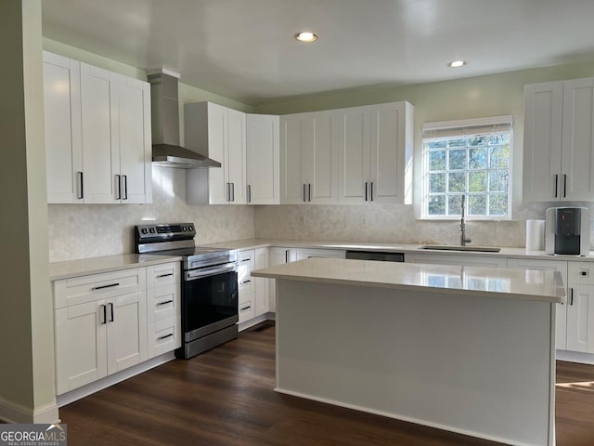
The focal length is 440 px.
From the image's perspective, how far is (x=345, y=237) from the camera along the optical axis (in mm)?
5246

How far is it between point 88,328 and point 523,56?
13.5 ft

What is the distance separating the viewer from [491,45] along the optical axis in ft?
11.7

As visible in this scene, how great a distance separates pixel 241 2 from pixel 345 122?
7.44 feet

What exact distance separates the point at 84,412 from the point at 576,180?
423cm

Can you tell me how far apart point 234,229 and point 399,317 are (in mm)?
3125

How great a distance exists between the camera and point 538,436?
236 cm

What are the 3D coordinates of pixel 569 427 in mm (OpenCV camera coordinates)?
(1618, 1216, 2613)

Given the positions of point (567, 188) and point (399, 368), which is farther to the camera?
point (567, 188)

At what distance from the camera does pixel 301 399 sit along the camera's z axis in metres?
3.01

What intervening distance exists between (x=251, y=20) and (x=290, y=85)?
169cm

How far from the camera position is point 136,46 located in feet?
11.7

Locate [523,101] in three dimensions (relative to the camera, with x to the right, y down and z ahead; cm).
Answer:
(214, -114, 414)

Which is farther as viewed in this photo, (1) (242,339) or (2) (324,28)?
(1) (242,339)

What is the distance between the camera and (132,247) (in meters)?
4.08

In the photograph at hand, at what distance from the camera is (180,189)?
4.65m

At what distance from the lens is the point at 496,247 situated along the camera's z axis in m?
4.39

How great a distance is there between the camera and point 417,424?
2.65 m

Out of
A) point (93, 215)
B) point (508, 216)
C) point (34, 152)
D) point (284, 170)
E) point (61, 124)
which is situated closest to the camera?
point (34, 152)

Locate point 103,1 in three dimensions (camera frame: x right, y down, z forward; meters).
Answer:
(-1.21, -1.39, 2.76)

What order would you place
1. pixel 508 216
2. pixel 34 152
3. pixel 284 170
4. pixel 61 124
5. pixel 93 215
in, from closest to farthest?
pixel 34 152
pixel 61 124
pixel 93 215
pixel 508 216
pixel 284 170

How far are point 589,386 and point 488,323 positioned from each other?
1.42 m

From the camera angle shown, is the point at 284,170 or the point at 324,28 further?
the point at 284,170
